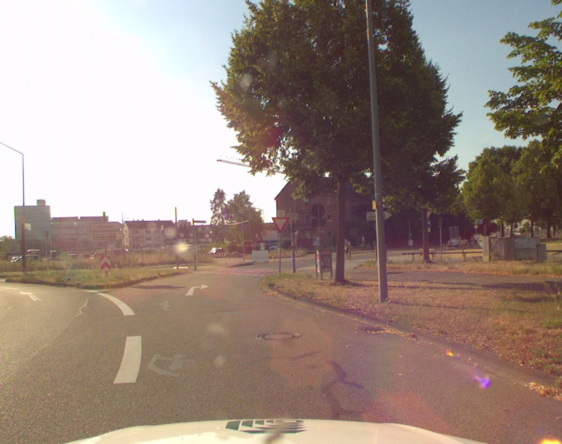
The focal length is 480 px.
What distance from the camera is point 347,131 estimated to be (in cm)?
1326

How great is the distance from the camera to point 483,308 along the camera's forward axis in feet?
30.0

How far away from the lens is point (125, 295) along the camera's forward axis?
1602 cm

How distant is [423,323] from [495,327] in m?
1.09

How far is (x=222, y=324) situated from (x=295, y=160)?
32.3 feet

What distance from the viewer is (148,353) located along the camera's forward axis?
676cm

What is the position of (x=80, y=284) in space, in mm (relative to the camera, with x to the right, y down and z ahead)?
(-8975, 2775, 20603)

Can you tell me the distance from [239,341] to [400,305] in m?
4.35

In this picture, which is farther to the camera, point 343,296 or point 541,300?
point 343,296

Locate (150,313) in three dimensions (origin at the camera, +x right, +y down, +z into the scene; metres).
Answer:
(-3.15, 2.18, 11.17)

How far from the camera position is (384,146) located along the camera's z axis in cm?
1400

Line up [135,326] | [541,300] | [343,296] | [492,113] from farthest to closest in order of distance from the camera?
[343,296]
[541,300]
[135,326]
[492,113]

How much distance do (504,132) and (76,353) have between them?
7.34 meters

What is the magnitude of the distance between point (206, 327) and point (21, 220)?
24002mm

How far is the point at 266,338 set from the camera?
7.74 m

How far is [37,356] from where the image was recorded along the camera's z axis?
670 cm

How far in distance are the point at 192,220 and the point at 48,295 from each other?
1665cm

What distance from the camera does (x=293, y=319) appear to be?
9624mm

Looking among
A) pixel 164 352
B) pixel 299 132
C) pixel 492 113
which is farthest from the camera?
pixel 299 132

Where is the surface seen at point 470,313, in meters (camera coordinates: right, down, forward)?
(3.41, 1.66, 8.79)

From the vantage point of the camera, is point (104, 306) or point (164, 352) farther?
point (104, 306)

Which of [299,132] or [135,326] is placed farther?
[299,132]

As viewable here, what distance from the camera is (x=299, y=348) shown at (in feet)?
22.6
